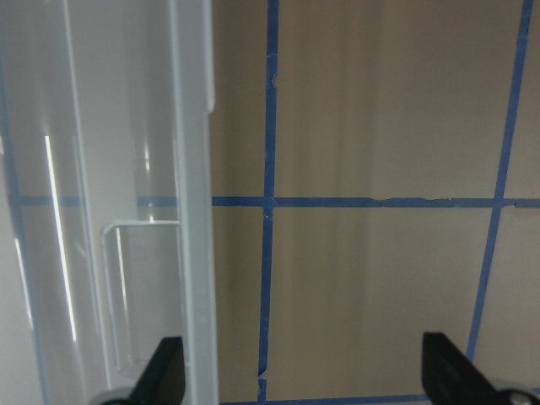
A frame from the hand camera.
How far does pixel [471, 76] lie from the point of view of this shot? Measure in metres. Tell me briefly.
The camera sees pixel [471, 76] at a depth of 0.37 m.

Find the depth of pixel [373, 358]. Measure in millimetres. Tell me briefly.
The depth of pixel [373, 358] is 448 mm.

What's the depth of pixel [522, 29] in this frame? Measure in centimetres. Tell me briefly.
From the viewpoint of this photo, pixel [522, 29] is 37 cm away.

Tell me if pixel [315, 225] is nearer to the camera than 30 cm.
no

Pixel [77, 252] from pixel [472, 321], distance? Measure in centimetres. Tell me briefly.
Pixel [77, 252] and pixel [472, 321] are 43 cm apart.

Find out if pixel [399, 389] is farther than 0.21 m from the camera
yes

